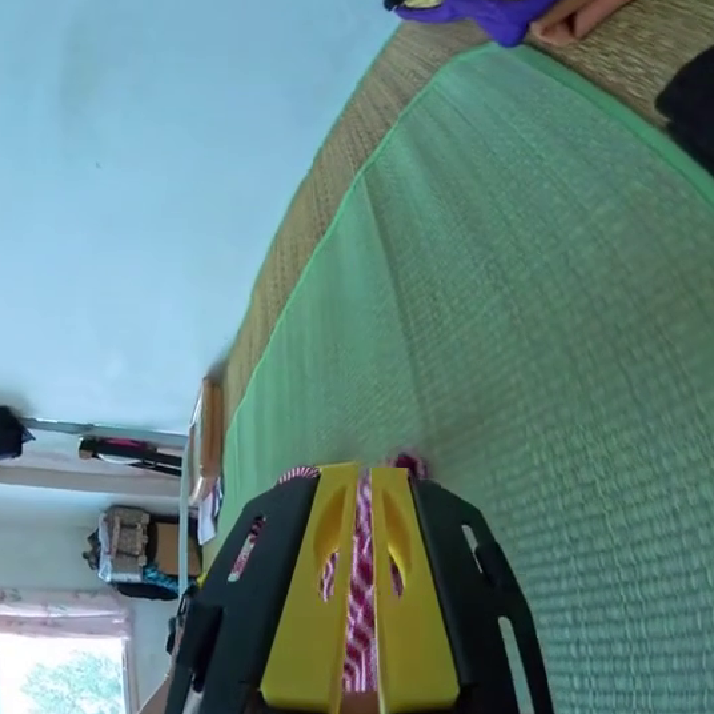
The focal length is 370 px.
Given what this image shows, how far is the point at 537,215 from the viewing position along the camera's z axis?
230 millimetres

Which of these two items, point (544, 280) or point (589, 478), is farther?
point (544, 280)

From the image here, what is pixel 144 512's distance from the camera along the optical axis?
2.551 meters

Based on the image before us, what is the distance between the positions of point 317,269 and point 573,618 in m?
0.574

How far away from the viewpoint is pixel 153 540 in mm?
2530

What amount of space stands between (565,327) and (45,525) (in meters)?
4.222

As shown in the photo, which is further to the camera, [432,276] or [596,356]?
[432,276]

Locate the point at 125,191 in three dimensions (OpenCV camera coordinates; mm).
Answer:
(-514, -417, 752)

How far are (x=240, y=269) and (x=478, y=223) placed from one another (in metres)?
0.846

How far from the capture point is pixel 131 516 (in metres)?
2.462

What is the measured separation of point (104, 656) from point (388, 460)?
420.2 cm

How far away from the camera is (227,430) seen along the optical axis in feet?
3.682

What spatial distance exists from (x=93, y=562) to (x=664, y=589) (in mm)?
3531

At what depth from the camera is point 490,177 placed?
0.920 feet

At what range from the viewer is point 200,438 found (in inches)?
46.33

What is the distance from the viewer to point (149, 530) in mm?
2551

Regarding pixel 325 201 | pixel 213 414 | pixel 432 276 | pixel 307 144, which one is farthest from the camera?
pixel 213 414

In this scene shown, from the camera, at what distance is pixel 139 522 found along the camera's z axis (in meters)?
2.469

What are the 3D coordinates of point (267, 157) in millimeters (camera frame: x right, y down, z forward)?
(-188, -442, 769)

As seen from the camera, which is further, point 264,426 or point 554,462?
point 264,426

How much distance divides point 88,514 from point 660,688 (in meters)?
3.687

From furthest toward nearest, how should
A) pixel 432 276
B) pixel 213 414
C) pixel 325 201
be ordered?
pixel 213 414
pixel 325 201
pixel 432 276

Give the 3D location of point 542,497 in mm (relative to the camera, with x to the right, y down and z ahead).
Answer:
(100, 69, 173)
